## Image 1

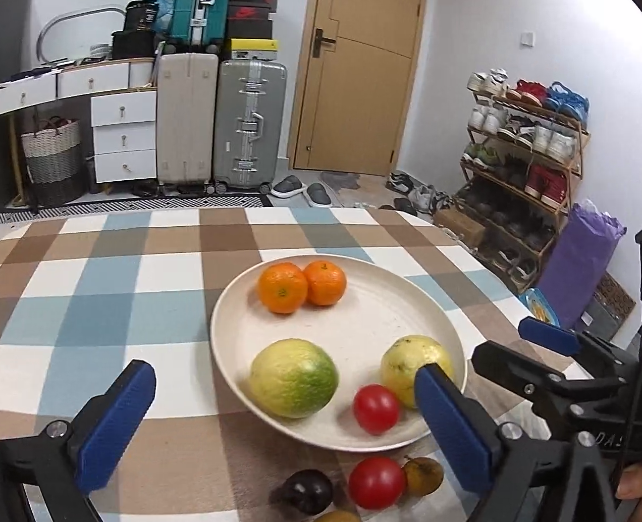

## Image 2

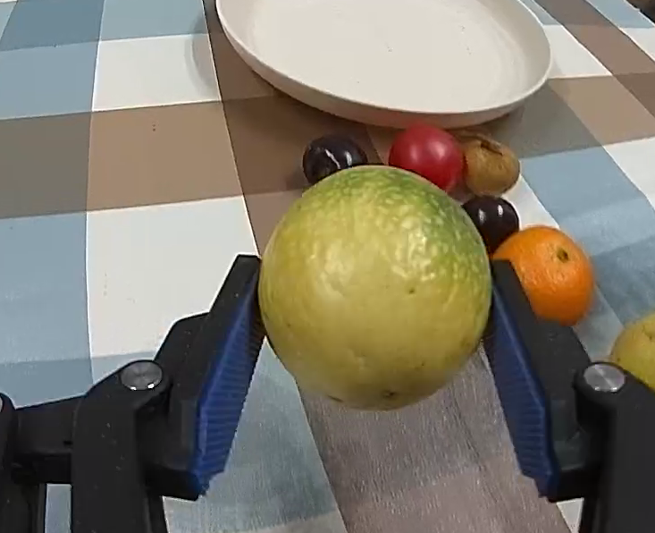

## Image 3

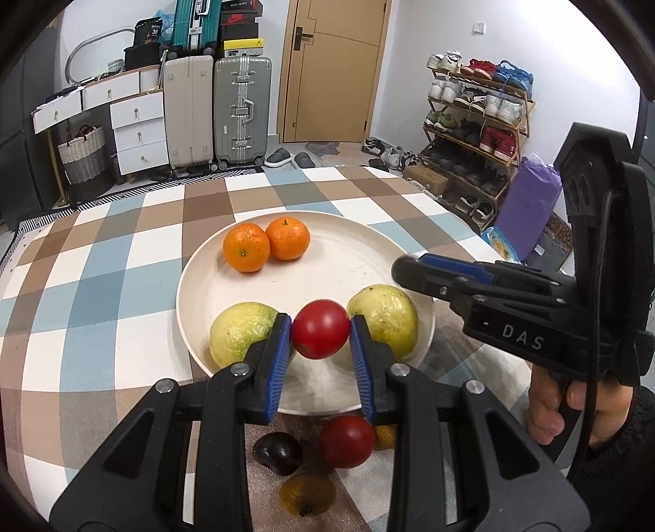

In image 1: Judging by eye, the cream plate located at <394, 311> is 34.6 cm from the camera.
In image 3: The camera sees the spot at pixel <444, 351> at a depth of 21.6 cm.
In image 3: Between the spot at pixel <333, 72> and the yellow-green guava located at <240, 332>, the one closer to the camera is the yellow-green guava located at <240, 332>.
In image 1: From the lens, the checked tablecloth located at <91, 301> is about 26.7 cm away.
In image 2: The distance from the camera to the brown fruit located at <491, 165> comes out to 27.2 cm.
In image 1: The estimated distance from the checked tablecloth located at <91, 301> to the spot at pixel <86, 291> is 2.0 cm.
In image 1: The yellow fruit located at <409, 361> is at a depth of 22.2 cm.
